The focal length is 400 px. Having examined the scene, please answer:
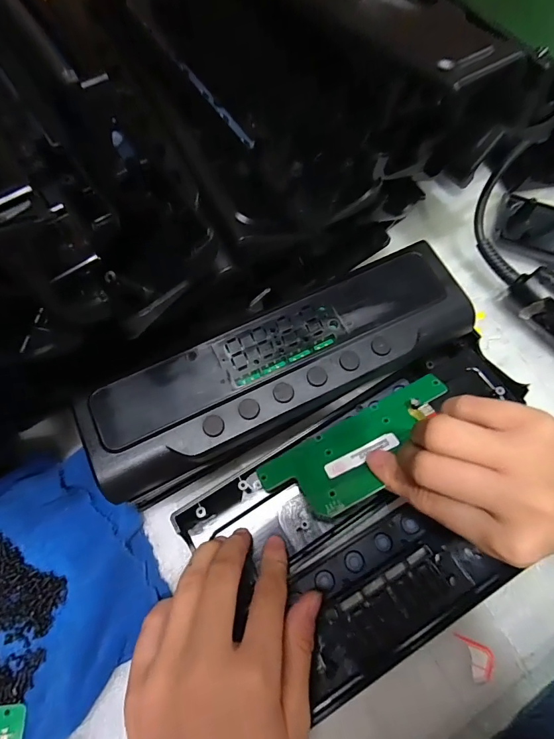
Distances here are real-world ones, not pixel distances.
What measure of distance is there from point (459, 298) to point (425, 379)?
0.193ft

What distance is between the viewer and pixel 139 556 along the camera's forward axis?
251mm

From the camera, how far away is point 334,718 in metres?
0.227

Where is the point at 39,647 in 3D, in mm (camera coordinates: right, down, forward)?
(-139, 162, 233)

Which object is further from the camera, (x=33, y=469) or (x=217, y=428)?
(x=33, y=469)

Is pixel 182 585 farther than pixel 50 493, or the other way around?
pixel 50 493

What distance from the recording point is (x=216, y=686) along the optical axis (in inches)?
6.88

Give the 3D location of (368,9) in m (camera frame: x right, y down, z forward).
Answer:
(0.052, -0.206, 0.228)

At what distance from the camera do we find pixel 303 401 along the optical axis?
230 millimetres

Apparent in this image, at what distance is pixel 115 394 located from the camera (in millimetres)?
225

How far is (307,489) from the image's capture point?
247mm

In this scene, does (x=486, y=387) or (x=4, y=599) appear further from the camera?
(x=486, y=387)

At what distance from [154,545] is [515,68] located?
13.55 inches

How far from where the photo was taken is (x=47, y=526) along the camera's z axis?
0.841 ft

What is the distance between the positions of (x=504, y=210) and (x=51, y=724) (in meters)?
0.485

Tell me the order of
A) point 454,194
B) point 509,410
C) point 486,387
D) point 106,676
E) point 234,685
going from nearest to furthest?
point 234,685, point 509,410, point 106,676, point 486,387, point 454,194

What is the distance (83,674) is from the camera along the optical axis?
22.5 cm

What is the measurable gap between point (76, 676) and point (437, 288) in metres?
0.313

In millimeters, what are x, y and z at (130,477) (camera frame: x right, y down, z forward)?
(-81, 59, 219)

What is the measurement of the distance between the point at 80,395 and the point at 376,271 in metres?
0.195

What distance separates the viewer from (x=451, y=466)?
0.186 meters

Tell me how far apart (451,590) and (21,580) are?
10.37 inches

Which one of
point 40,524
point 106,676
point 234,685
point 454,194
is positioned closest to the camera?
point 234,685
